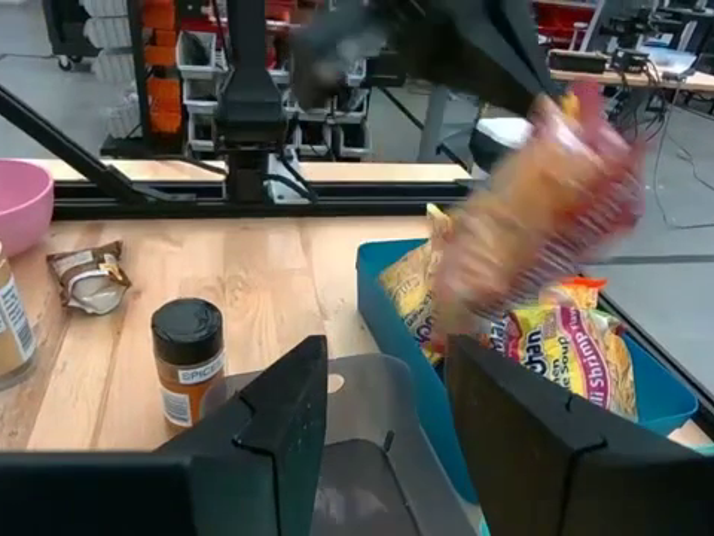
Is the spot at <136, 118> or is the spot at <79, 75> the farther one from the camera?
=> spot at <79, 75>
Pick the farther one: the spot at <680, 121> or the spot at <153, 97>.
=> spot at <680, 121>
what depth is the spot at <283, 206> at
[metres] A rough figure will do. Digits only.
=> 0.6
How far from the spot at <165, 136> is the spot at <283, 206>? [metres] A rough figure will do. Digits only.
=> 2.4
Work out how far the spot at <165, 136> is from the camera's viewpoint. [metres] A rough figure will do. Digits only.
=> 2.7
